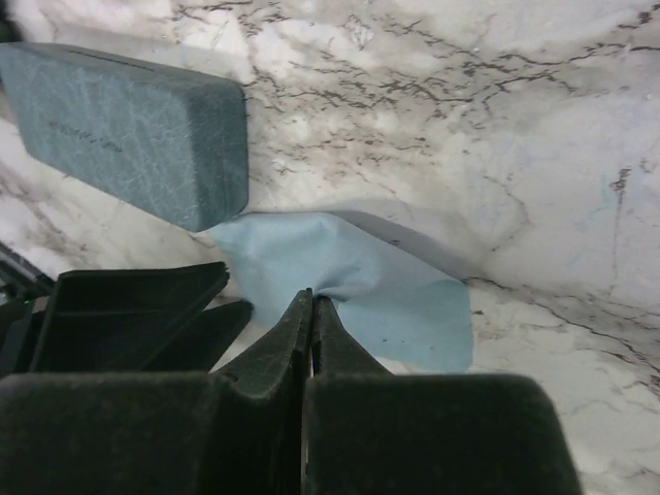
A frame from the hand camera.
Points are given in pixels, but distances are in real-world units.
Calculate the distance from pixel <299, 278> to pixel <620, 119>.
14.9 centimetres
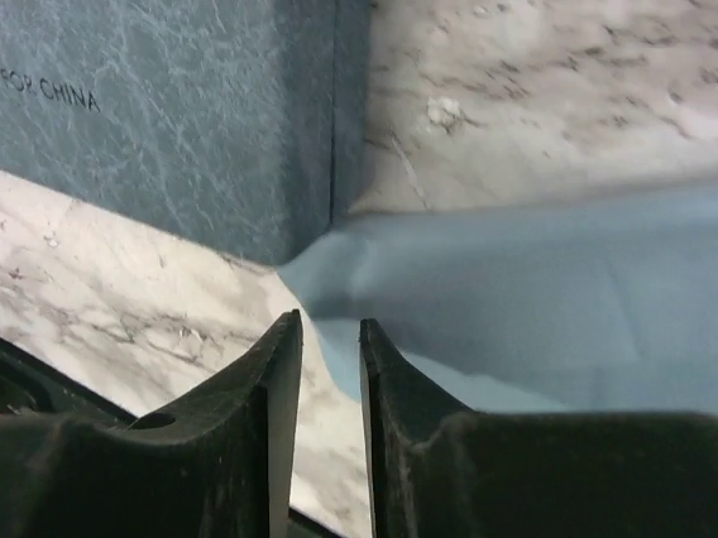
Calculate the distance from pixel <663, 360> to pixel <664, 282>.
2.2 centimetres
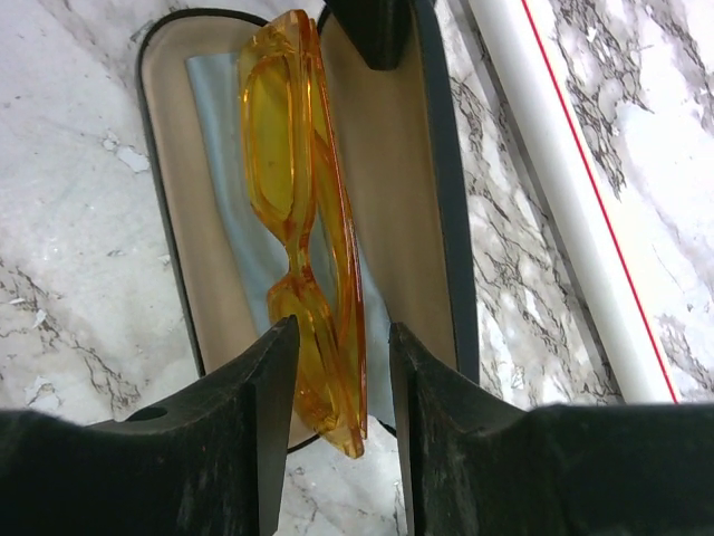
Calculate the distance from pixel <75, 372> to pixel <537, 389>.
20.9 centimetres
